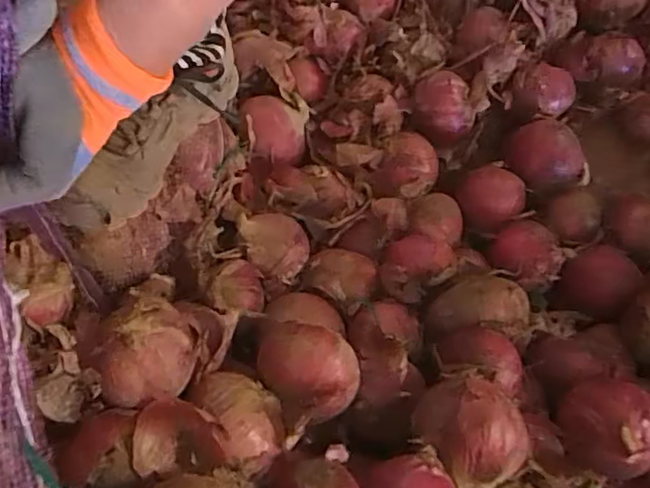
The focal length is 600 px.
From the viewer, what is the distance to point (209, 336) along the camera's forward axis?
0.509 metres

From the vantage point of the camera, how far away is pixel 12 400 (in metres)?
0.283

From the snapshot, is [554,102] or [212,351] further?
[554,102]

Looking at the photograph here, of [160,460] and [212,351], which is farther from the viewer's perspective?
[212,351]

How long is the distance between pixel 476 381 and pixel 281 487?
0.179m

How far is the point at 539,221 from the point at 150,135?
0.460 metres

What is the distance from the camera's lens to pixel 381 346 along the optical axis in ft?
1.812

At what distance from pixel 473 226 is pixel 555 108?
0.183m

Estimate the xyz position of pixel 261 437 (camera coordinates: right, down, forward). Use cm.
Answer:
(-4.8, 14.6, 45.3)

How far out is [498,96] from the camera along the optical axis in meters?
0.747

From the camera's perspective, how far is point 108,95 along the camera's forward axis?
0.314 meters

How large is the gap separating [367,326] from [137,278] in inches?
8.62

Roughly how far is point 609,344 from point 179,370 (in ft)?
1.477

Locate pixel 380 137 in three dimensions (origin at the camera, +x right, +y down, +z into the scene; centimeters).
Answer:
(6.5, -12.6, 71.0)

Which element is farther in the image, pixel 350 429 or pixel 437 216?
pixel 437 216

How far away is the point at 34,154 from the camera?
312mm

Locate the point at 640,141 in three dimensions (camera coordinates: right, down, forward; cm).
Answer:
(41.3, -13.4, 79.9)

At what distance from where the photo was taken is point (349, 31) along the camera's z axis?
29.03 inches

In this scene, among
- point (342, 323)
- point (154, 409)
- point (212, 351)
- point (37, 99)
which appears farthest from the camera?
point (342, 323)

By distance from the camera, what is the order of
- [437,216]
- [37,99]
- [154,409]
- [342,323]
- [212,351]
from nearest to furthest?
[37,99]
[154,409]
[212,351]
[342,323]
[437,216]

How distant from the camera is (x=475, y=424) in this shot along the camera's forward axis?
469 mm

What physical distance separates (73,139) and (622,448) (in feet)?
1.628

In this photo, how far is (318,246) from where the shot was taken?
68.7cm
